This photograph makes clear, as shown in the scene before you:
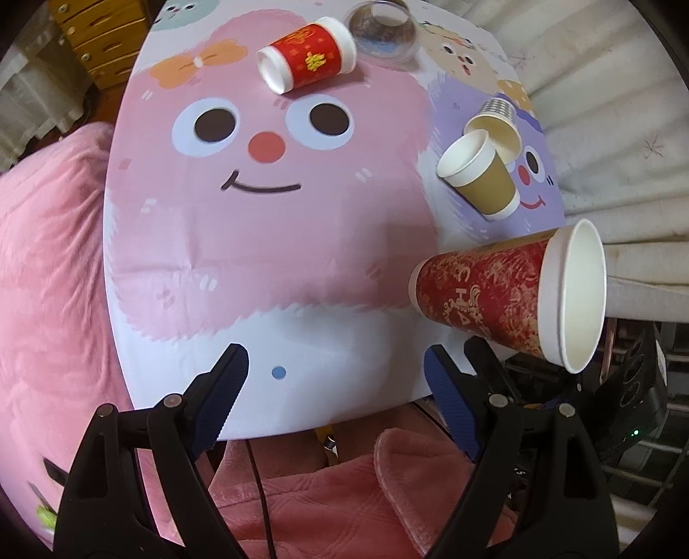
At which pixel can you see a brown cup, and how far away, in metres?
(482,176), 0.238 metres

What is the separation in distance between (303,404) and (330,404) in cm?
2.9

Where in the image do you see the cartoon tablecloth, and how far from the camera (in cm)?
[258,257], 23.0 cm

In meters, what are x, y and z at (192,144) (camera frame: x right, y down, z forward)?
(-0.143, -0.126, 0.211)

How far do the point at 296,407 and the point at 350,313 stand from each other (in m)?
0.110

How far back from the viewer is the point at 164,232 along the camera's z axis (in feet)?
0.671

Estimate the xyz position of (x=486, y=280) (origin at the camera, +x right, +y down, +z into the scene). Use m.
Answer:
(0.099, 0.005, 0.157)

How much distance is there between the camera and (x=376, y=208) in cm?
26.3

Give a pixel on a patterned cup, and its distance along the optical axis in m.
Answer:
(495, 120), 0.246 m

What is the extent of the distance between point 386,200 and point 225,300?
187mm

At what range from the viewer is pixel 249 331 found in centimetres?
22.7

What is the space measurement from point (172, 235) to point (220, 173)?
0.243 feet

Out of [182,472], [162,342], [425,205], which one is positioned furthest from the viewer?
[425,205]

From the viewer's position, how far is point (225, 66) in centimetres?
21.6

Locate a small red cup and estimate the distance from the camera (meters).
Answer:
(310, 56), 0.189 meters

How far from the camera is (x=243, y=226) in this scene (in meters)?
0.226

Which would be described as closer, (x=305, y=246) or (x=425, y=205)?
(x=305, y=246)

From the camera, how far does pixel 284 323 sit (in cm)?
23.6

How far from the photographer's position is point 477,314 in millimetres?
164

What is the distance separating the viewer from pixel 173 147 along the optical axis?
0.205 m

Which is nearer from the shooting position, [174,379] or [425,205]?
[174,379]

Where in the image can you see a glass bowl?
(383, 30)
